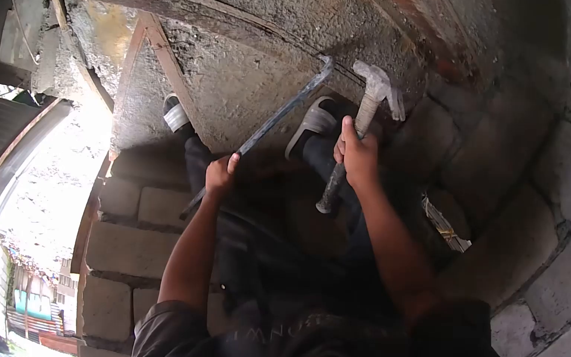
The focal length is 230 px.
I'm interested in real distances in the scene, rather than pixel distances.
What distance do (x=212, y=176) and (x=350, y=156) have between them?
1.121 feet

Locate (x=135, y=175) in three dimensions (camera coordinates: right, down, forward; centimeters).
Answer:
(-62.6, -0.4, 80.8)

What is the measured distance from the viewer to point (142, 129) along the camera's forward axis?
33.04 inches

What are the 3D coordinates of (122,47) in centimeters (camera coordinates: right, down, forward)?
(-78.7, -60.6, 74.6)

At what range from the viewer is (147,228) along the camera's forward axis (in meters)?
0.713

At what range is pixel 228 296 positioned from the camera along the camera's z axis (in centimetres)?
47.6

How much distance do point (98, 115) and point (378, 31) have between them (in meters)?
2.142

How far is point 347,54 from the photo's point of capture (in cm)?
47.4

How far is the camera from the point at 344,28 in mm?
426

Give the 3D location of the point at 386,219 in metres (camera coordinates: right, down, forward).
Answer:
(0.167, 0.070, 0.353)

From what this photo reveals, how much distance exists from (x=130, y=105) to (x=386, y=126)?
101.2 cm

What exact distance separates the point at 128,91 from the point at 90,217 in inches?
20.15

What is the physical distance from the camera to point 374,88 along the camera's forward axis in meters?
0.314

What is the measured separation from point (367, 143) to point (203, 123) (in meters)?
0.544

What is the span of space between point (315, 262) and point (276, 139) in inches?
18.98

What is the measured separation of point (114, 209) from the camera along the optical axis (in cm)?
65.5

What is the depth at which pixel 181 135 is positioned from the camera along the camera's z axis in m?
0.994

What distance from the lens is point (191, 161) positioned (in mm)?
772
